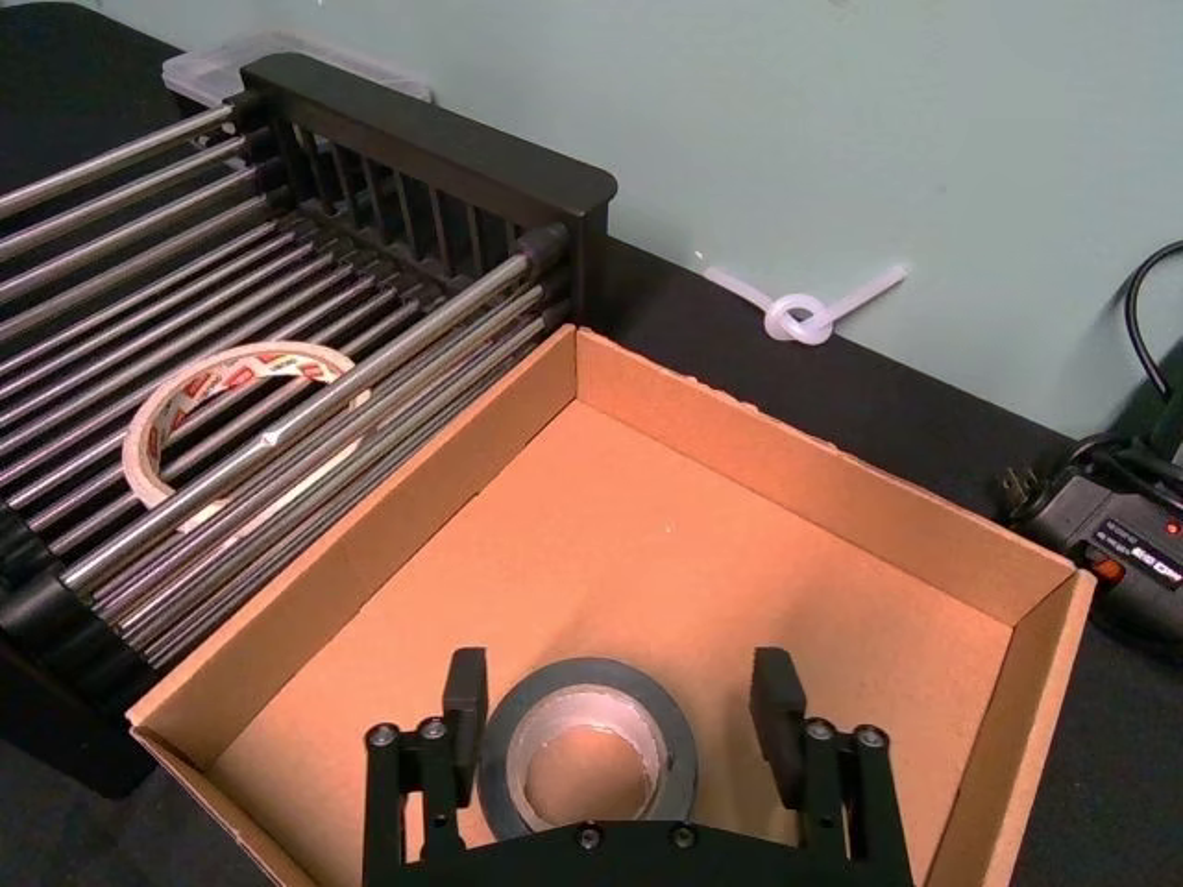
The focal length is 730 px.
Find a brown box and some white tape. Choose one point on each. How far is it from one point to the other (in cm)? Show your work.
Brown box: at (605, 509), depth ≈ 28.1 cm
White tape: at (235, 368), depth ≈ 30.6 cm
Gap in the image plane ≈ 16.6 cm
Depth gap = 30.6 − 28.1 = 2.5 cm
Total distance = √(gap in the image plane² + depth gap²) = √(16.6² + 2.5²) = 16.8 cm
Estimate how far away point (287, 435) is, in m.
0.21
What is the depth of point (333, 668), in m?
0.24
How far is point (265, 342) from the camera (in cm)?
31.1
